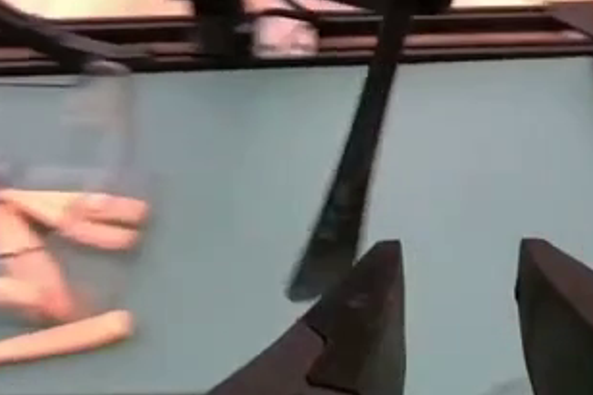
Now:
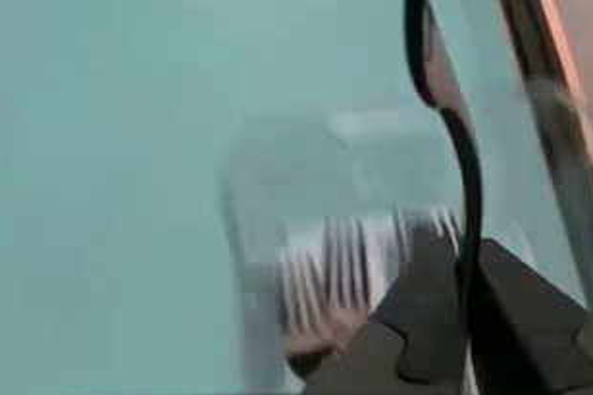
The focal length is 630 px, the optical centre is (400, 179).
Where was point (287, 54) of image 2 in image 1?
[477, 289]
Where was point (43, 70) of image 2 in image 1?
[269, 293]
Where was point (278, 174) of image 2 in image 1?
out of view
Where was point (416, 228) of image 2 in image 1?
out of view
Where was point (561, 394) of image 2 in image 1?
on the gripper
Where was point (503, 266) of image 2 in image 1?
on the gripper
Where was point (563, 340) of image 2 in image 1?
on the gripper
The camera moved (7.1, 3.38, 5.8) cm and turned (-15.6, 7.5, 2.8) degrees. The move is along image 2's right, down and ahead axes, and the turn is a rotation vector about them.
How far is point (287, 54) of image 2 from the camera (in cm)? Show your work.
Match in image 1: (477, 289)
Lens distortion: small
Corrected for the turn = (477, 289) rotated by (15.6, -7.5, -2.8) degrees = (394, 114)
Disparity in x = 394 - 287 = 107 px
Pixels from centre = 394 - 400 = -6 px
Depth = (focal length * move right - pixels from centre * move ahead) / disparity = (630 * 7.1 - (-6) * 5.8) / 107 = (4473 - (-34.8)) / 107 = 4507.8 / 107 = 42.1 cm
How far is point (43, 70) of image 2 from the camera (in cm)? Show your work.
Match in image 1: (269, 293)
Lens distortion: small
Corrected for the turn = (269, 293) rotated by (15.6, -7.5, -2.8) degrees = (184, 129)
Disparity in x = 184 - 43 = 141 px
Pixels from centre = 184 - 400 = -216 px
Depth = (focal length * move right - pixels from centre * move ahead) / disparity = (630 * 7.1 - (-216) * 5.8) / 141 = (4473 - (-1252.8)) / 141 = 5725.8 / 141 = 40.6 cm
